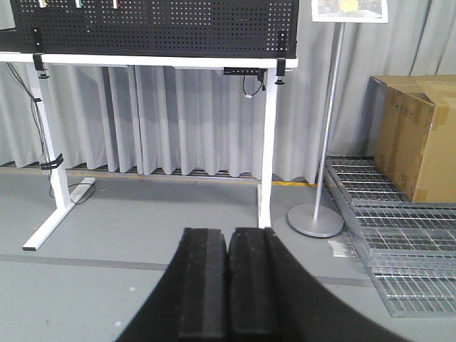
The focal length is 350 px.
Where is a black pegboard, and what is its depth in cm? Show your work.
Position in the image: (231, 28)
Edge pixels: (17, 28), (296, 28)
Apparent size = 296 - 17 = 279 px
True size ~ 98.0 cm
Depth = focal length * true size / apparent size = 350 * 98.0 / 279 = 122.9 cm
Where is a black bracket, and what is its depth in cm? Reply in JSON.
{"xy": [54, 164], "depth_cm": 174.6}
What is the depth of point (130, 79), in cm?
200.2
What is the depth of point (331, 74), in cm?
151.9
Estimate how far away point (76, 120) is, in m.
2.208
